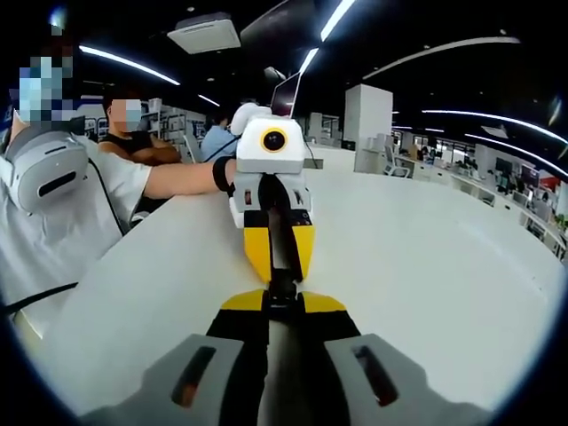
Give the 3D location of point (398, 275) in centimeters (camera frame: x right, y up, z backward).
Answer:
(11.5, -6.4, -15.5)

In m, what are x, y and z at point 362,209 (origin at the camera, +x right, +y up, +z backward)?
(0.142, 0.003, -0.316)

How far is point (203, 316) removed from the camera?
11.2 centimetres

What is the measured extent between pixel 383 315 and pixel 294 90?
32.81 inches

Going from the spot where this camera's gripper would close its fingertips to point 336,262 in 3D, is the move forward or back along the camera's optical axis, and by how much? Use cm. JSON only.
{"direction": "forward", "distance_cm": 5.3}

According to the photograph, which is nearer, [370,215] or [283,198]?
[283,198]

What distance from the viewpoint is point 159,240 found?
19.7cm

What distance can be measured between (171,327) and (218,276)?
0.066 meters

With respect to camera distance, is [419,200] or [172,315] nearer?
[172,315]

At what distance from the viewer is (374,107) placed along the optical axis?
12.637ft

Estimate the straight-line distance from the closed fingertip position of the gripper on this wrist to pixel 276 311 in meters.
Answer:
0.024

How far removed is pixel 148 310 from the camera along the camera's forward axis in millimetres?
104

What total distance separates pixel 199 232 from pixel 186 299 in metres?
0.114

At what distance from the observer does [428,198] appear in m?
0.421

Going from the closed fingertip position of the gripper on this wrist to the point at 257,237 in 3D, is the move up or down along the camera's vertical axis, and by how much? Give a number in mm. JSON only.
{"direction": "up", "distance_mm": 33}

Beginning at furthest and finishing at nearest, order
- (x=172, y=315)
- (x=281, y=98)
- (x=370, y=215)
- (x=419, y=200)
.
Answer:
(x=281, y=98), (x=419, y=200), (x=370, y=215), (x=172, y=315)

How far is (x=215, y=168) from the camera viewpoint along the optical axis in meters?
0.312

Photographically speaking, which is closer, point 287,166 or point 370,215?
point 287,166

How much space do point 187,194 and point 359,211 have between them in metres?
0.338

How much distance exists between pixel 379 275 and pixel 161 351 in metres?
0.192

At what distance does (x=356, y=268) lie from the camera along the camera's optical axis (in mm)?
170

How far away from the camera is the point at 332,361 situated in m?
0.047

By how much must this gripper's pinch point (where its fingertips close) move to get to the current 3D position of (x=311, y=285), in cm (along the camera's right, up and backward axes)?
(1.2, -0.7, -2.2)

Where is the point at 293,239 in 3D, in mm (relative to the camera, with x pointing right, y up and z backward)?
(9, -25, -170)

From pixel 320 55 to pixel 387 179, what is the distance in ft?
12.437

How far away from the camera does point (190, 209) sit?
0.291m

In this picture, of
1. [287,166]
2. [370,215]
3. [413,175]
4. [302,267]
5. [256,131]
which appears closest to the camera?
[302,267]
